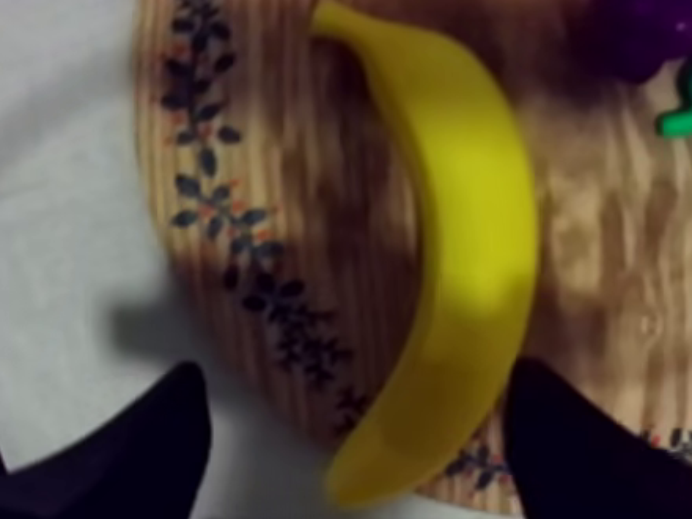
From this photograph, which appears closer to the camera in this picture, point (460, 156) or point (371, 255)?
point (460, 156)

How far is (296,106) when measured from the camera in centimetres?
17.9

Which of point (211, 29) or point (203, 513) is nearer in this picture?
point (211, 29)

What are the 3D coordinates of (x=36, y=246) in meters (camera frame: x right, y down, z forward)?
(-0.106, -0.005, 0.191)

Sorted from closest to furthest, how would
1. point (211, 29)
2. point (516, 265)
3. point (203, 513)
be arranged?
point (516, 265) → point (211, 29) → point (203, 513)

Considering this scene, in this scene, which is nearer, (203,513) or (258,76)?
(258,76)

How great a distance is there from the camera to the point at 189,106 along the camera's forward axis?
175 mm

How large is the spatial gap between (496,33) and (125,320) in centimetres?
15.1

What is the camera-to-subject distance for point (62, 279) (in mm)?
192

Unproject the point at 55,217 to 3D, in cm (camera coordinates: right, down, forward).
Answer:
(-9.8, -1.4, 18.9)

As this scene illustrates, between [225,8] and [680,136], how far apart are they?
0.492 ft

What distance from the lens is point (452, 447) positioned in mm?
158

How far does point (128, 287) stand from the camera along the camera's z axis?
0.628 ft

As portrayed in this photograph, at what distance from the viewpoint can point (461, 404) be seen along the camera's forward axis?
15.4 centimetres

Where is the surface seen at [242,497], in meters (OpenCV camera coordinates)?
(-0.037, 0.083, 0.200)

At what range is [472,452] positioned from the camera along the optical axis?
18.7 cm

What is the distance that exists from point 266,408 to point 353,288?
50mm

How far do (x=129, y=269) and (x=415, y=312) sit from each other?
93 mm

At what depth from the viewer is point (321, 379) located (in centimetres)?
18.4

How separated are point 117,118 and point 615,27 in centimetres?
15.8

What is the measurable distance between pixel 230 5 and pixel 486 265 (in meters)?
0.11

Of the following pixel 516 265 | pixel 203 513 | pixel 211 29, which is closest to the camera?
pixel 516 265

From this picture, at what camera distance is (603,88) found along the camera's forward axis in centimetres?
18.1
